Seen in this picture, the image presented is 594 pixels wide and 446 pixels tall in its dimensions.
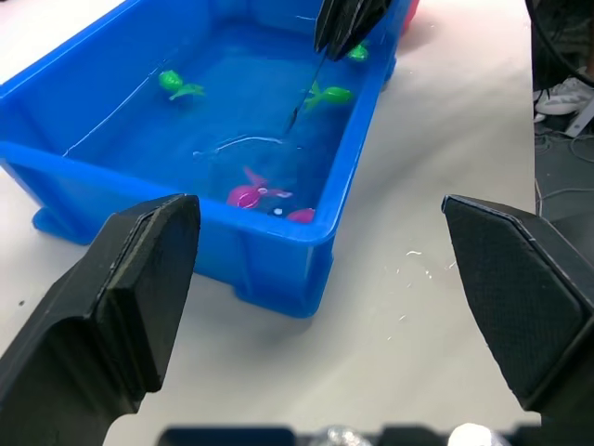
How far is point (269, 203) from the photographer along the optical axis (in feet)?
0.791

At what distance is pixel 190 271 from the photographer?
8.9 centimetres

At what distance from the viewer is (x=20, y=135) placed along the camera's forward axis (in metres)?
0.209

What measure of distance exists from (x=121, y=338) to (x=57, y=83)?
0.223 m

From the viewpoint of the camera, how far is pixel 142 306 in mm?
61

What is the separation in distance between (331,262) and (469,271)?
0.138 m

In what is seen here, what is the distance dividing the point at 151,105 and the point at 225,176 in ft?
0.326

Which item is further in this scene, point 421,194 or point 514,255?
point 421,194

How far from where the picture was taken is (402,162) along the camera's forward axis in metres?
0.283

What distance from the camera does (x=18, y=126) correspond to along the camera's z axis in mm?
207

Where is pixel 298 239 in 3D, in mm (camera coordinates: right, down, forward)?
(1, 7, 151)

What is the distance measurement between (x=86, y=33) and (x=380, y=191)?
221 millimetres

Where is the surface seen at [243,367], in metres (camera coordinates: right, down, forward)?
(-0.027, 0.076, 0.189)

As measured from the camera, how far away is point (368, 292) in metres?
0.217

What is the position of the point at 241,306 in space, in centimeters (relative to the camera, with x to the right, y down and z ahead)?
(-3.1, 4.8, 20.9)

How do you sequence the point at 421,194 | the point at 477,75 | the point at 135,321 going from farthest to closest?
1. the point at 477,75
2. the point at 421,194
3. the point at 135,321

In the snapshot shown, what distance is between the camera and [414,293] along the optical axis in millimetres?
217

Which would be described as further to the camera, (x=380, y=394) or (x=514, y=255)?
(x=380, y=394)

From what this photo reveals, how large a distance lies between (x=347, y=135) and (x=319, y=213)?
5.9 centimetres

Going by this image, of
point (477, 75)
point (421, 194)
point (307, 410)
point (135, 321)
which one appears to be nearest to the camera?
point (135, 321)

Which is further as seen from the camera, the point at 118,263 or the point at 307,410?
the point at 307,410

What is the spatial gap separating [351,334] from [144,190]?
0.130 metres

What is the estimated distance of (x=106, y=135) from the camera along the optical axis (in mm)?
262
